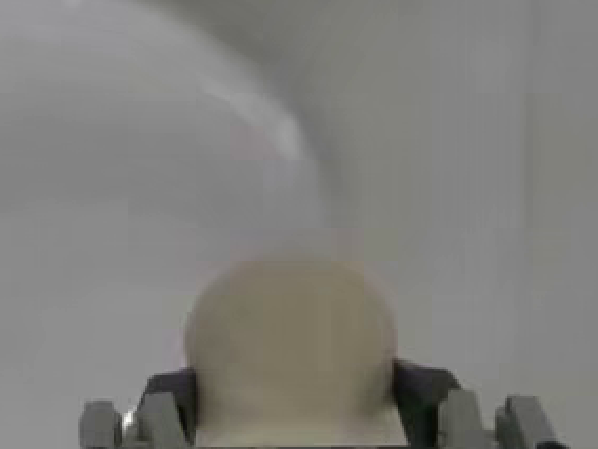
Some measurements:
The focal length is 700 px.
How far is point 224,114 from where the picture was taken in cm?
About 37.4 cm from the camera.
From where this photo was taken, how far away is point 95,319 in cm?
Around 36.6 cm.
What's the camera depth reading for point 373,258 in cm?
Depth: 44.1 cm.
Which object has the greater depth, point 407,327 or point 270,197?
Point 407,327 is deeper.
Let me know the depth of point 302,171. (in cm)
Estimated at 38.9 cm.
